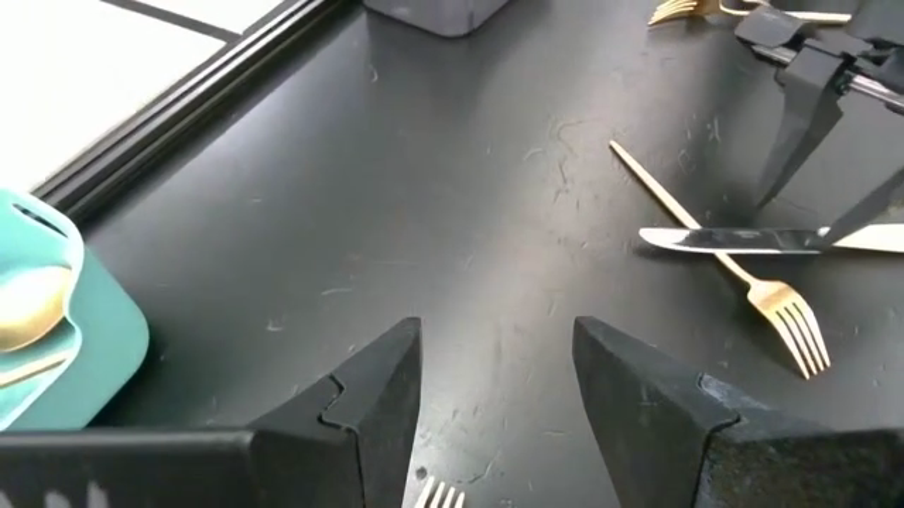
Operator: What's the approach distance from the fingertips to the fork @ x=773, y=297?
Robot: 12.4 centimeters.
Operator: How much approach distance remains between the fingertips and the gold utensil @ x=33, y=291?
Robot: 13.2 centimeters.
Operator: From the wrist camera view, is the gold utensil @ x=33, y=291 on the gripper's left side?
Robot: Yes.
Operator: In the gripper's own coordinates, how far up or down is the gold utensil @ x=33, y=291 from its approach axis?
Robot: 4.7 centimeters down.
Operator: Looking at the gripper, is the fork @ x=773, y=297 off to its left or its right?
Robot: Right.
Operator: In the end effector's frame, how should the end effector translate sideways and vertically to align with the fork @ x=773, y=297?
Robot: 15.8 centimeters right, 4.6 centimeters down.
